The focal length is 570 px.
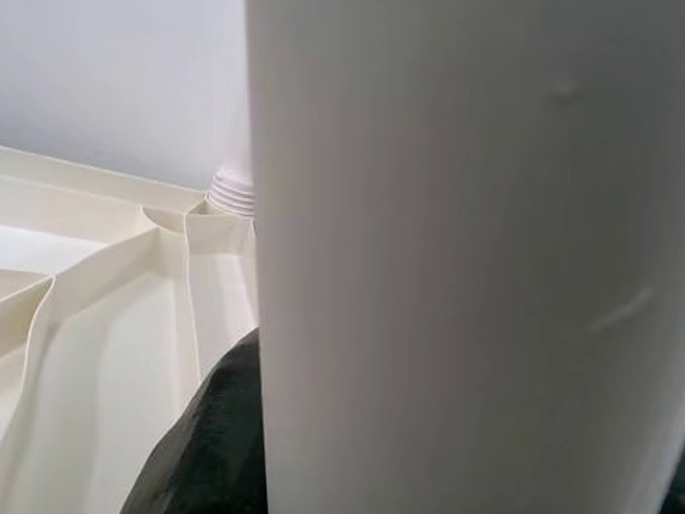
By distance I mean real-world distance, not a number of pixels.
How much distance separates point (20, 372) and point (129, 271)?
5.09 inches

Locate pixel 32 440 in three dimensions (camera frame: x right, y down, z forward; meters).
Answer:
(-0.141, 0.084, 0.259)

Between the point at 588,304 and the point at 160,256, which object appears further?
the point at 160,256

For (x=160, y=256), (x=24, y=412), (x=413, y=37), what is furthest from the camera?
(x=160, y=256)

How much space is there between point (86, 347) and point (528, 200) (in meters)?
0.327

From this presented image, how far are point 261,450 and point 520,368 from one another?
2.9 centimetres

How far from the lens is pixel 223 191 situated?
47.8 centimetres

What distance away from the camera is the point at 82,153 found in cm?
46.9

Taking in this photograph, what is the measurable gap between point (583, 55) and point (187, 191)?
0.459m

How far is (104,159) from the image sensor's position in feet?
1.544

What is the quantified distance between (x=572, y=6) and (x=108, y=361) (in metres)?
0.329

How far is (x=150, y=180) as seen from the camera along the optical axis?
1.560ft

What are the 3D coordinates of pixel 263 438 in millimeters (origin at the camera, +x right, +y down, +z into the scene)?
(-9, 20, 63)

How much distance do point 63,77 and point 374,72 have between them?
47.7 centimetres

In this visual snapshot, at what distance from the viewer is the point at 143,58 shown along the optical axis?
45.2cm

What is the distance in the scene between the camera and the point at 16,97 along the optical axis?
457 mm

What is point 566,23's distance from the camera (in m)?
0.045

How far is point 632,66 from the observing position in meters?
0.045

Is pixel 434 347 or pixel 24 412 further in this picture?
pixel 24 412

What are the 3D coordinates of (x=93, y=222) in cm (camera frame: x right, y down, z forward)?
(-20.6, -2.8, 47.7)

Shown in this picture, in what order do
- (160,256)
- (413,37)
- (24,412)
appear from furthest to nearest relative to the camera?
(160,256)
(24,412)
(413,37)

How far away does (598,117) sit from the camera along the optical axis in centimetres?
4.7
